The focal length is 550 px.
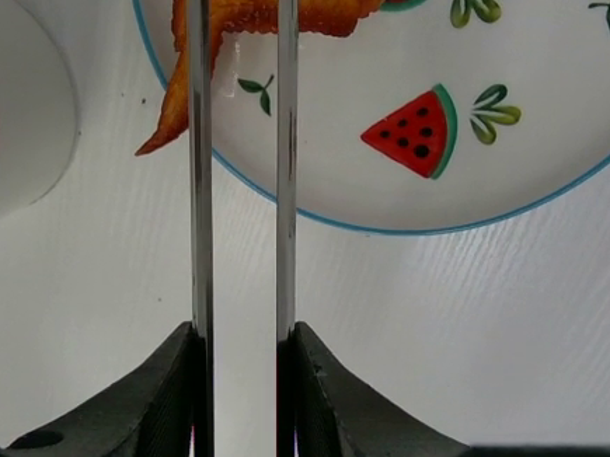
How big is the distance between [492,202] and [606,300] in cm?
7.4

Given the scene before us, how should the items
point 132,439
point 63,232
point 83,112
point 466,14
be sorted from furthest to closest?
point 63,232 > point 83,112 > point 466,14 > point 132,439

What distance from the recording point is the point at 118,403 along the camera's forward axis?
0.09 metres

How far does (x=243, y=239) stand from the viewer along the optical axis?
0.832 feet

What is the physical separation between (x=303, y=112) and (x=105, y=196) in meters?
0.10

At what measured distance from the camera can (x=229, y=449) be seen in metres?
0.30

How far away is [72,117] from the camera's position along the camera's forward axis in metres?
0.24

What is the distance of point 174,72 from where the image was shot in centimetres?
20.5

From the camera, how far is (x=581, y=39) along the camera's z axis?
20.9cm

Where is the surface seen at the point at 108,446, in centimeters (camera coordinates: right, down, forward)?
(-2.5, 2.7, 6.6)

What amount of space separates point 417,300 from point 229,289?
0.289 ft

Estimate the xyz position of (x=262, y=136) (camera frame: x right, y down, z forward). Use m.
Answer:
(-0.018, -0.038, 0.228)

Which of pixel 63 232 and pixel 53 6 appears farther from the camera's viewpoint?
pixel 63 232

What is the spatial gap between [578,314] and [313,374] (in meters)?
0.19

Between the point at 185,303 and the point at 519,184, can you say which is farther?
the point at 185,303

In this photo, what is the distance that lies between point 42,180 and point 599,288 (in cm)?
24.7

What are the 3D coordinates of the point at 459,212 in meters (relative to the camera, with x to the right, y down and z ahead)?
(0.062, -0.006, 0.228)

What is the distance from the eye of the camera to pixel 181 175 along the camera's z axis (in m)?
0.25

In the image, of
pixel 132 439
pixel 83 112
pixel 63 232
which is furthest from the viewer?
pixel 63 232

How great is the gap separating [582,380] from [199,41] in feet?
0.74

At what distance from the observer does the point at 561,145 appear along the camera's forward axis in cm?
22.0

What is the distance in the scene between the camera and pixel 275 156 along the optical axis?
229mm

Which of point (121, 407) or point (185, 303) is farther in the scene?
point (185, 303)
